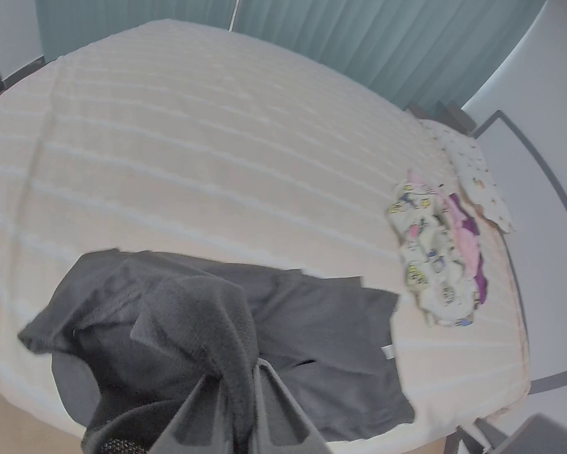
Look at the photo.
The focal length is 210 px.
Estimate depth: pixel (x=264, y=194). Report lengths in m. 0.327 m
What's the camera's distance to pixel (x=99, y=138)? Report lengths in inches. 10.0 in
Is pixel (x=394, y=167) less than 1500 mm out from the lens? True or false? true
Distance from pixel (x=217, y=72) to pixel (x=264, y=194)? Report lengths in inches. 17.0 in
